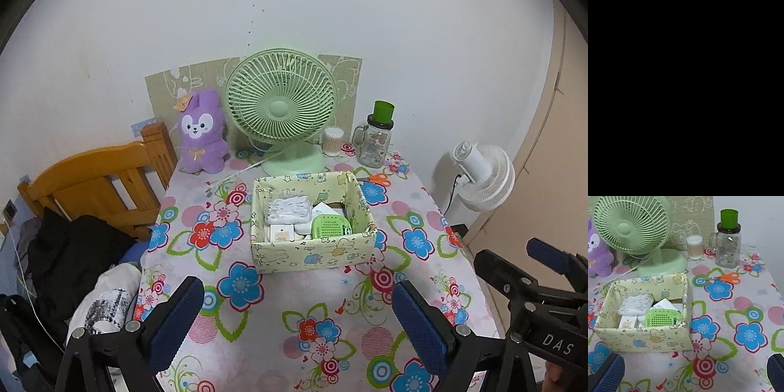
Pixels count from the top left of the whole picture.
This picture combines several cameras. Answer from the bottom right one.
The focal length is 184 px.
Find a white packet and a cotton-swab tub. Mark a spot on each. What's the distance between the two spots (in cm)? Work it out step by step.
White packet: pixel (636, 305), depth ~ 42.2 cm
Cotton-swab tub: pixel (694, 246), depth ~ 60.0 cm
Difference across the image ~ 24.0 cm
Depth difference = 60.0 - 42.2 = 17.8 cm
Distance = sqrt(difference across the image**2 + depth difference**2) = sqrt(24.0**2 + 17.8**2) = 29.9 cm
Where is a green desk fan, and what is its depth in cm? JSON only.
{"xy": [634, 229], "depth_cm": 39.6}
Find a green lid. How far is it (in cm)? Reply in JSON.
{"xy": [729, 219], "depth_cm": 47.6}
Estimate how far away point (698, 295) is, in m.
0.52
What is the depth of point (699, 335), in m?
0.43
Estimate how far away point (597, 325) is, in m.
0.35
